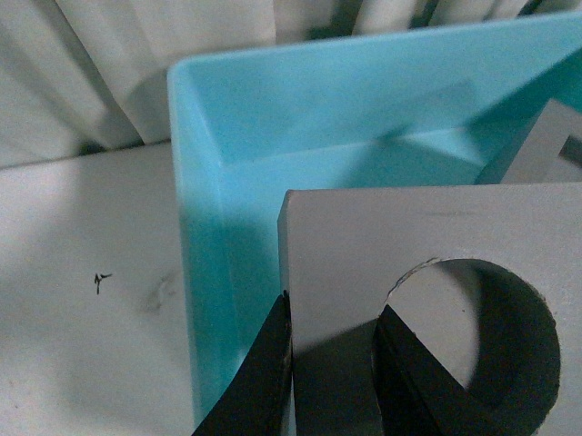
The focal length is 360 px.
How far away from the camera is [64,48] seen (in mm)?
203

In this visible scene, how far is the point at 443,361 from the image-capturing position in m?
0.107

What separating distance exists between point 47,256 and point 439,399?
0.290 metres

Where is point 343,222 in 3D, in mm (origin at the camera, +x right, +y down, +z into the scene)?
(13, 0, 88)

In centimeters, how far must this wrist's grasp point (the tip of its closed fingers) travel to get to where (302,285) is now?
1.8

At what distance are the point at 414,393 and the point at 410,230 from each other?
1.48 inches

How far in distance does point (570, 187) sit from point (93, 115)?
280 millimetres

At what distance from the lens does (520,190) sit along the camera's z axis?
0.301 ft

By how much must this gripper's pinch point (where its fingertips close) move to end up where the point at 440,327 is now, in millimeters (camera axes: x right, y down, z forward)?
(35, 9, 5)

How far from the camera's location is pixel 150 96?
9.63 inches

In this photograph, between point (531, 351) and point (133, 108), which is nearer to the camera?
point (531, 351)

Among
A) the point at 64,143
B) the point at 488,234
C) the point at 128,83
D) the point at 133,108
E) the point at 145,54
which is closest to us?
the point at 488,234

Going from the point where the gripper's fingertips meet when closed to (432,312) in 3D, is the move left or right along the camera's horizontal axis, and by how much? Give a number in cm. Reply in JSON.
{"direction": "right", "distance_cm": 3.3}

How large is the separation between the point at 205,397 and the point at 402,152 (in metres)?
0.252

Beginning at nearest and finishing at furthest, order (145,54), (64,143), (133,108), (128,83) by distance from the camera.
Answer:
(145,54) < (128,83) < (133,108) < (64,143)

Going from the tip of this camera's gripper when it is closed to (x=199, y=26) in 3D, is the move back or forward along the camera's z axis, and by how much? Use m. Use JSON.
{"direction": "forward", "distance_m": 0.101}

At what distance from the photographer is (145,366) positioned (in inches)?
9.32

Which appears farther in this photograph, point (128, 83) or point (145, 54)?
point (128, 83)

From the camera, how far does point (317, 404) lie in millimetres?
84

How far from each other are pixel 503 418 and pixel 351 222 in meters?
0.073

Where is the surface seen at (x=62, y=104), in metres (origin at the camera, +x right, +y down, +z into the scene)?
(-0.154, -0.080, 0.243)

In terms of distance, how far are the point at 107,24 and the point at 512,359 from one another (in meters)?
0.228

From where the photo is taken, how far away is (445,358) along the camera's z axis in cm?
10.7

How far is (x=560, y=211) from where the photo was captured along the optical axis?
0.092 meters

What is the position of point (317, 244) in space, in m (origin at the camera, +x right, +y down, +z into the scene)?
(0.006, 0.005, 0.087)

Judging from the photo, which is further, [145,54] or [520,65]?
[520,65]

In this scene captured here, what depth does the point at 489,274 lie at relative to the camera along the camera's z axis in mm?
103
